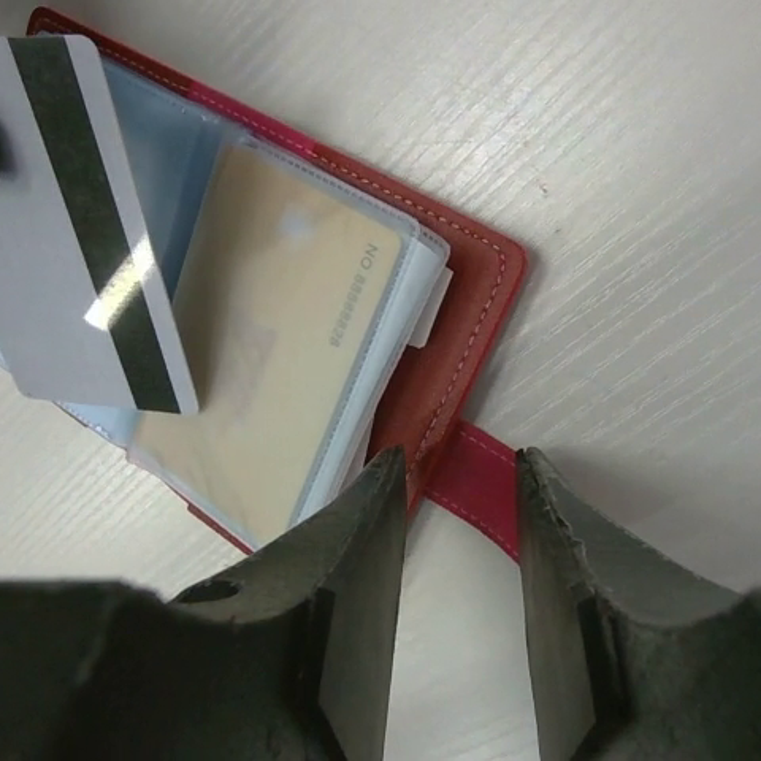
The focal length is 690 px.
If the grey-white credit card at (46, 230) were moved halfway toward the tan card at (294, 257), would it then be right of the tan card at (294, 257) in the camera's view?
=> No.
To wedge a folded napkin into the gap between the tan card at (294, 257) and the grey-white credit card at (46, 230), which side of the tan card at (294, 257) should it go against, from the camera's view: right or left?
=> Left.
